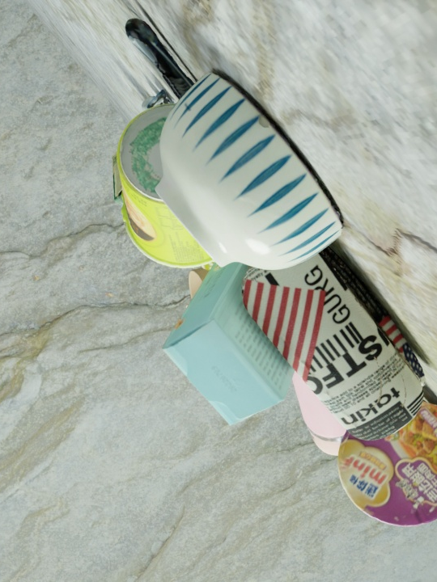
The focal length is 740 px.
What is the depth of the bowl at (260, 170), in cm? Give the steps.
Edges: (179, 99), (311, 257)
True size ≈ 11.5 cm
Size in the image = √((311 - 179)² + (257 - 99)²) = 206 px
Distance from the camera = focal length · true size / size in the image = 740 · 11.5 / 206 = 41.3 cm
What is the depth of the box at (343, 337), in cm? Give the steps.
Edges: (249, 267), (386, 436)
True size ≈ 15.1 cm
Size in the image = √((386 - 249)² + (436 - 267)²) = 218 px
Distance from the camera = focal length · true size / size in the image = 740 · 15.1 / 218 = 51.3 cm
